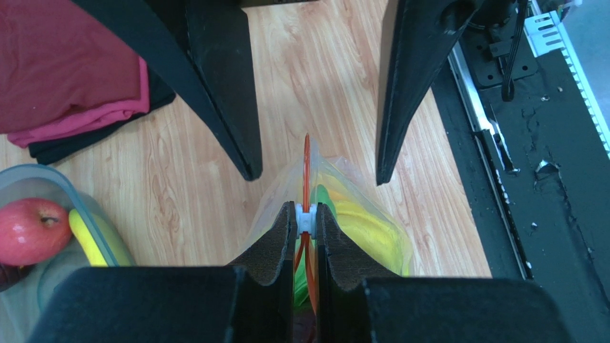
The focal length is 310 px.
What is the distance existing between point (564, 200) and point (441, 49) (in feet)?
1.182

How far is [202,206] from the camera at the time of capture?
399 millimetres

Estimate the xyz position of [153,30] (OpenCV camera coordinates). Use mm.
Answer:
(-41, -38, 81)

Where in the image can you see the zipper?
(307, 163)

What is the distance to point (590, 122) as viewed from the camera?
34.7cm

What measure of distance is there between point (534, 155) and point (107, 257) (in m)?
0.486

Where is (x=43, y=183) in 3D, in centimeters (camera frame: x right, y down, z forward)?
(-32.2, 1.1, 37.1)

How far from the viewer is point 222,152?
1.334 feet

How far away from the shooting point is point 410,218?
0.362m

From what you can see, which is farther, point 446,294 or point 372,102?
point 372,102

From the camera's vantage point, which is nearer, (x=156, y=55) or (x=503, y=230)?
(x=156, y=55)

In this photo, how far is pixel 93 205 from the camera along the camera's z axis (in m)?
0.386

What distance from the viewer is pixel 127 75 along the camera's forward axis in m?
0.398

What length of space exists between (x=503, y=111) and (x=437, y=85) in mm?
84

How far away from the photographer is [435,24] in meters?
0.079

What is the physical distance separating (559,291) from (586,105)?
21.1cm

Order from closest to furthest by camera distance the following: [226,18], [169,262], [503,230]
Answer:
[226,18]
[503,230]
[169,262]

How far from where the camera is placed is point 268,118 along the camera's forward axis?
0.406 meters
